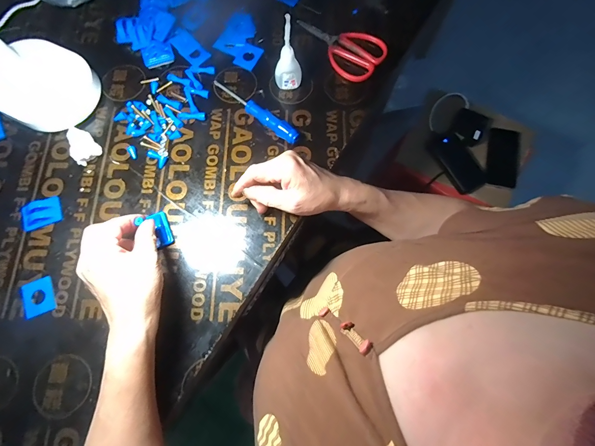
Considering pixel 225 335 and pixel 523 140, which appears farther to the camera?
pixel 523 140

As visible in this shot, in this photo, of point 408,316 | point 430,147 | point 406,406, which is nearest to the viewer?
point 406,406

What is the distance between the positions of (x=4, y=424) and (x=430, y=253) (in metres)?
0.474

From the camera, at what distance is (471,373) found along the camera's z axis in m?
0.169

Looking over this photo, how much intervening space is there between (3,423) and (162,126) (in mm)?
383

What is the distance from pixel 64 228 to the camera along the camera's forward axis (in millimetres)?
375

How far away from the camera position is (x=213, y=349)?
339 mm

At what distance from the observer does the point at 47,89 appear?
0.408m

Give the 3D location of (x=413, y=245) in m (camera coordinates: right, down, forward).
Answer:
(0.111, 0.021, 0.283)

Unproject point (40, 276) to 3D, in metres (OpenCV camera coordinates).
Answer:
(-0.313, 0.065, 0.358)

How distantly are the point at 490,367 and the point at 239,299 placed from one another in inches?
10.14

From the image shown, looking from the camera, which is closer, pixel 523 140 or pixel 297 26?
pixel 297 26

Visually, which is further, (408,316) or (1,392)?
(1,392)

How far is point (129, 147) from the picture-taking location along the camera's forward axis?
1.315 ft

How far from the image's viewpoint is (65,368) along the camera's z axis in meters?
0.329

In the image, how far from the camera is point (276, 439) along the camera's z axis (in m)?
0.230

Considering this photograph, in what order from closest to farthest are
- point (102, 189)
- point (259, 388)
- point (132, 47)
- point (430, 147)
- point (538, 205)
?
1. point (259, 388)
2. point (538, 205)
3. point (102, 189)
4. point (132, 47)
5. point (430, 147)

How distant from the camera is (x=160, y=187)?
0.390 m

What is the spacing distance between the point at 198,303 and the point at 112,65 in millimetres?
381

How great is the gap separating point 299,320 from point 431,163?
0.617 metres

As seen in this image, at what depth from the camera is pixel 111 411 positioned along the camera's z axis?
25.7 cm

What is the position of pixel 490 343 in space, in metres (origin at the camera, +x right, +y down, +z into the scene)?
(0.115, 0.072, 0.176)

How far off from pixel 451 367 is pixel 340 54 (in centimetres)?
42.7
